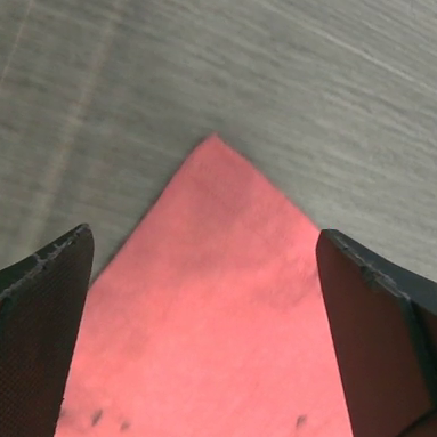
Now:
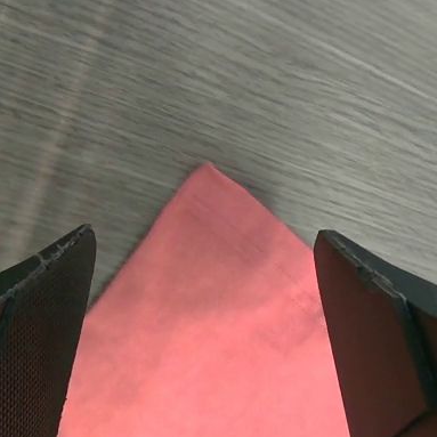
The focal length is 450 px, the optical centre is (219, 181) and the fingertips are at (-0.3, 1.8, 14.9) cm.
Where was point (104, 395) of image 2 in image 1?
[118, 346]
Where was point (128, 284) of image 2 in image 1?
[140, 244]
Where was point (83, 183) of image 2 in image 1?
[101, 151]
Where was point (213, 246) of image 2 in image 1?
[218, 212]
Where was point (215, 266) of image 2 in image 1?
[219, 230]
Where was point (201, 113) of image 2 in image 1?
[207, 90]
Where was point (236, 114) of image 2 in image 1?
[238, 92]
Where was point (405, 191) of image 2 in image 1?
[393, 165]
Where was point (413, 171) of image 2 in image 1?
[400, 148]
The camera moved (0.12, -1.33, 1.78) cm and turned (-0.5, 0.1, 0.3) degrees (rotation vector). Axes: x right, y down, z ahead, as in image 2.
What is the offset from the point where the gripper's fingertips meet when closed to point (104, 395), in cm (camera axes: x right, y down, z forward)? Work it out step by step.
In image 1: (118, 346)
Lens distortion: small
With the camera's turn undone = (118, 346) rotated by (0.5, -0.1, -0.3) degrees = (118, 342)
Parallax in y = 342 - 395 = -53 px
Pixels from centre = 342 - 181 = 161 px
Depth = (focal length * move down - pixels from centre * move ahead) / parallax = (450 * (-1.33) - 161 * 1.78) / (-53) = (-598.5 - 286.58) / (-53) = -885.08 / (-53) = 16.7 cm
Right of the camera = (x - centre x) * depth / focal length = (104 - 219) * 16.7 / 450 = -4.3 cm
Down from the camera = (y - centre y) * depth / focal length = (395 - 181) * 16.7 / 450 = 7.9 cm
From the fingertips = (right, down, depth) - fingertips = (-4.3, 7.9, 16.7) - (-0.3, 1.8, 14.9) = (-4.0, 6.1, 1.8) cm
If I closed now, would that point be between the fingertips? no
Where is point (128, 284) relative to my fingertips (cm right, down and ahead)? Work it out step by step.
In image 1: (140, 244)
Lens distortion: small
With the camera's turn undone = (140, 244) rotated by (0.5, -0.1, -0.3) degrees = (140, 240)
Parallax in y = 240 - 284 = -44 px
Pixels from centre = 240 - 181 = 59 px
Depth = (focal length * move down - pixels from centre * move ahead) / parallax = (450 * (-1.33) - 59 * 1.78) / (-44) = (-598.5 - 105.02) / (-44) = -703.52 / (-44) = 16.0 cm
Right of the camera = (x - centre x) * depth / focal length = (128 - 219) * 16.0 / 450 = -3.2 cm
Down from the camera = (y - centre y) * depth / focal length = (284 - 181) * 16.0 / 450 = 3.7 cm
From the fingertips = (right, down, depth) - fingertips = (-3.2, 3.7, 16.0) - (-0.3, 1.8, 14.9) = (-2.9, 1.9, 1.1) cm
If I closed now, would that point be between the fingertips? no
